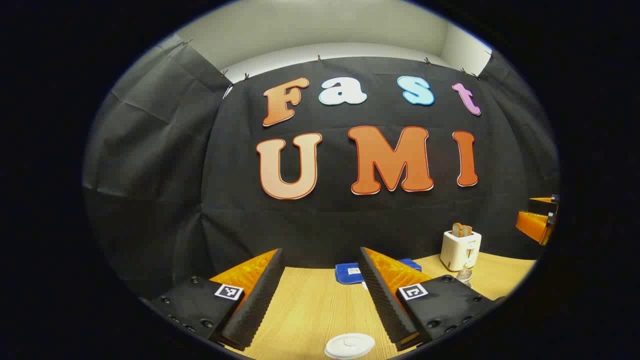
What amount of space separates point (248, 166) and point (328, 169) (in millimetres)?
383

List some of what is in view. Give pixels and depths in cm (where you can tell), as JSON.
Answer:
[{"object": "wooden table", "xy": [320, 305]}, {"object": "white toaster", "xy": [460, 250]}, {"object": "folded blue cloth", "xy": [353, 272], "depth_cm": 54.4}, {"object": "white round teacup lid", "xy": [350, 345]}]

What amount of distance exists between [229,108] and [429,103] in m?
1.136

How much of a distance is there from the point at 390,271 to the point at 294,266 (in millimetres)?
701

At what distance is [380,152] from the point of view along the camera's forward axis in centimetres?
60.5

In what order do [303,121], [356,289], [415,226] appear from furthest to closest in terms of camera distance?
[303,121] > [415,226] > [356,289]

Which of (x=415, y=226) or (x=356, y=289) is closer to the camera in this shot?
(x=356, y=289)

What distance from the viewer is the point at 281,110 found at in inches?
28.68

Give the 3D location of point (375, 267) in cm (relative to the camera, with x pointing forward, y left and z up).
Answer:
(10.4, -4.4, -7.7)

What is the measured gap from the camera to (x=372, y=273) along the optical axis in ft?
0.329

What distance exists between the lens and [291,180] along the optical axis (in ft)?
2.196

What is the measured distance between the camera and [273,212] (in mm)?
665

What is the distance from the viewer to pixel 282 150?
68.8 cm

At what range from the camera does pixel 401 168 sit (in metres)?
0.576

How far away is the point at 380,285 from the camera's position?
0.258ft

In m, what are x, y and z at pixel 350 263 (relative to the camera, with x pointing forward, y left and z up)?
(0.615, -0.132, -0.406)

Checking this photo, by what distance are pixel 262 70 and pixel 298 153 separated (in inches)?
36.97

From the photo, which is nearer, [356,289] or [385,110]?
[356,289]
